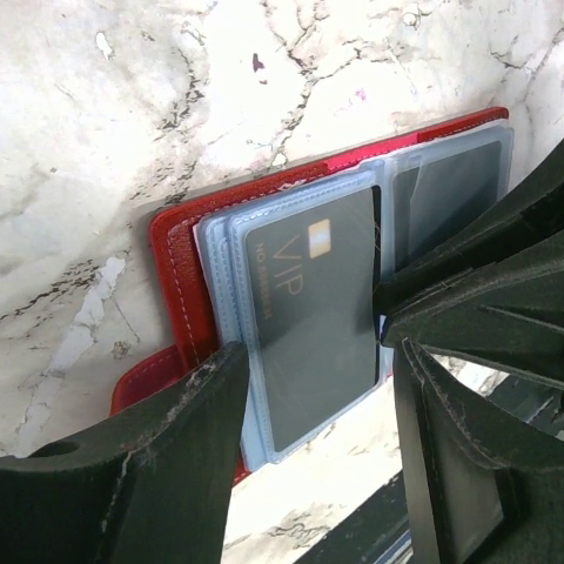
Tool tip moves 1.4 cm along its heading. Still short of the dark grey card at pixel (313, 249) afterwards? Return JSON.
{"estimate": true}
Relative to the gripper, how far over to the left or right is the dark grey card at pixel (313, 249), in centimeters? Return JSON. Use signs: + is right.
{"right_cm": -0.3}
